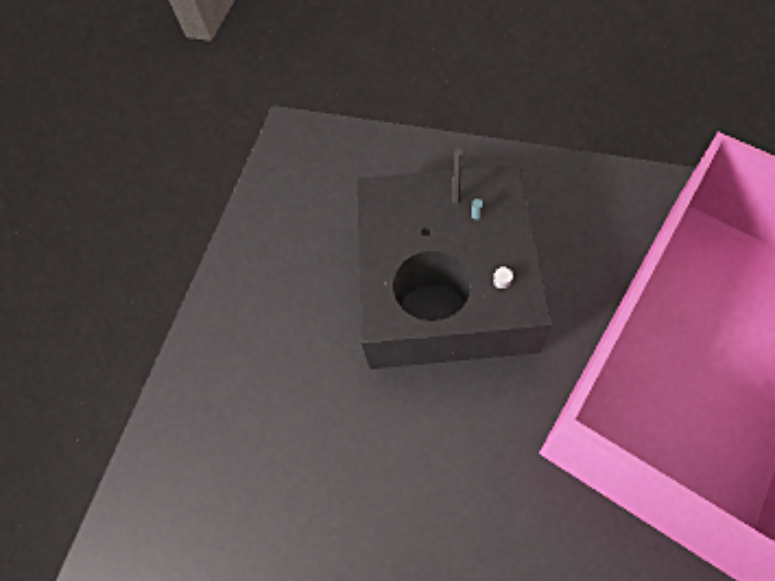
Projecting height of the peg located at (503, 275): 9 millimeters
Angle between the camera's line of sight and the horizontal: 63°
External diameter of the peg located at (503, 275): 12 millimeters
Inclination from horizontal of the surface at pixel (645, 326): 0°
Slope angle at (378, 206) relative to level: 0°
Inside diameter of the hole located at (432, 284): 55 millimeters
